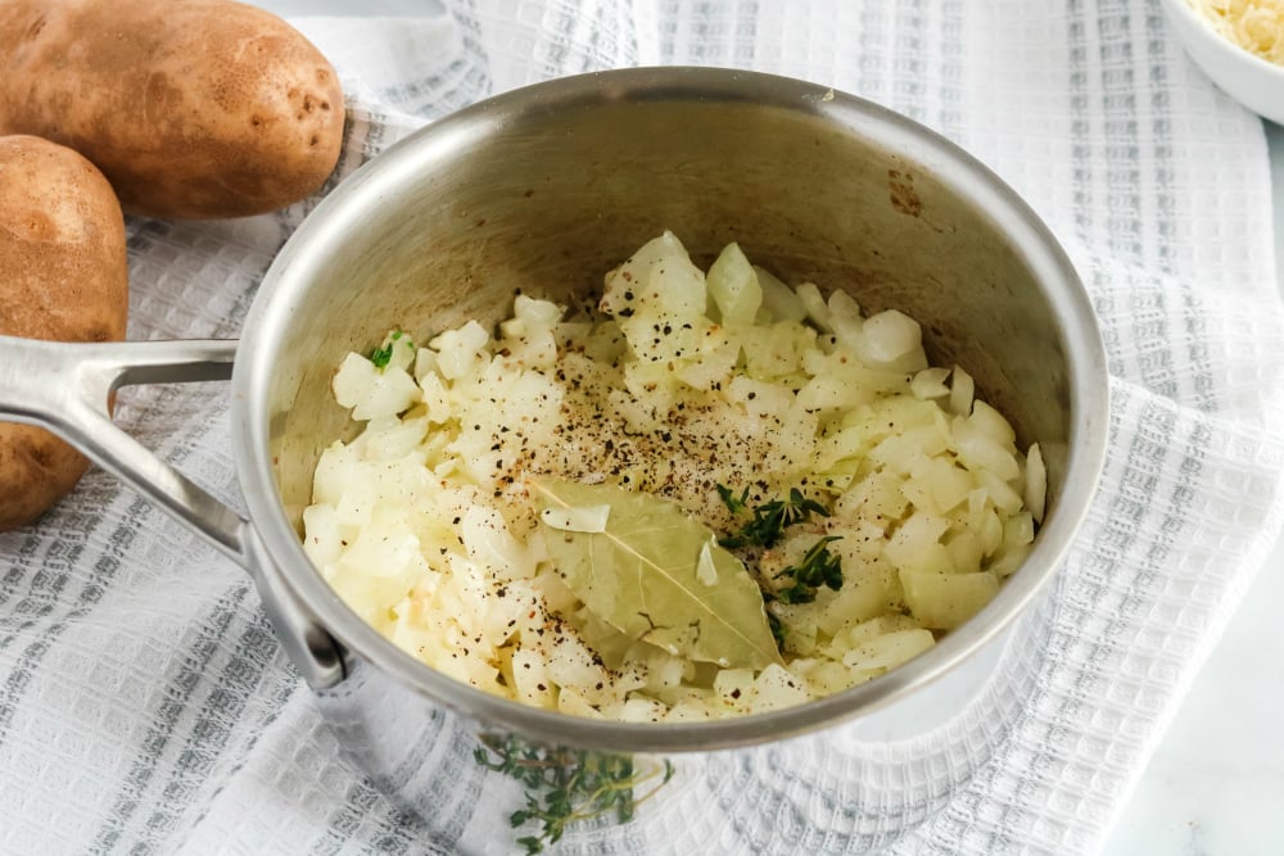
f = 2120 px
The real width of the thyme sprig near (768, 517) is roughly fourteen millimetres.
The real width of the bay leaf near (660, 576) is roughly twenty-nine millimetres.
The real-world distance between the bay leaf near (660, 576) and the thyme sprig near (768, 517) is approximately thirty-one millimetres.
